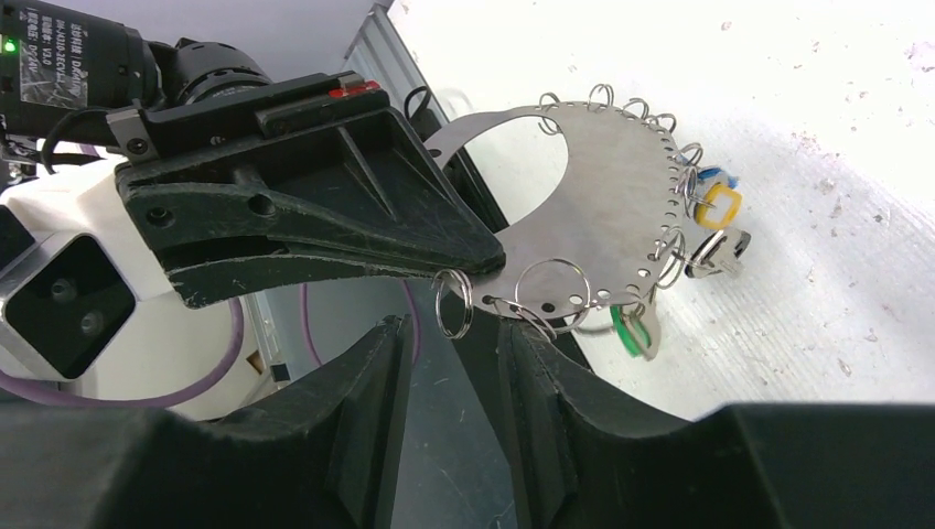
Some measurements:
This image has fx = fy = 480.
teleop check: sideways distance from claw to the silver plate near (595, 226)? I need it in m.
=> right: 0.051 m
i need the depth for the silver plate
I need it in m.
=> about 0.175 m
